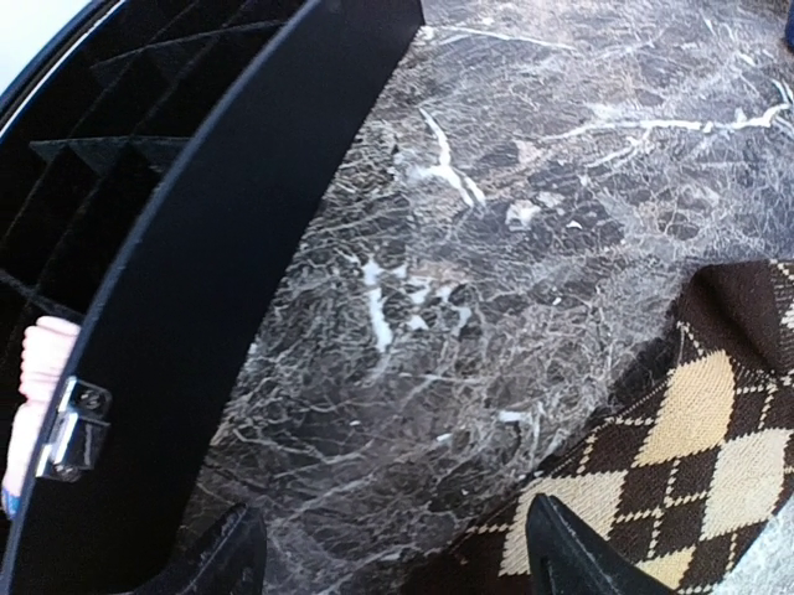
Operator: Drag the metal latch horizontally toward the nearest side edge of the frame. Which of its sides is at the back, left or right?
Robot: right
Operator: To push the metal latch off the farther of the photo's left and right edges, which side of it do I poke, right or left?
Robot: left
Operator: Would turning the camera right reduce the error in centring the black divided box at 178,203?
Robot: no
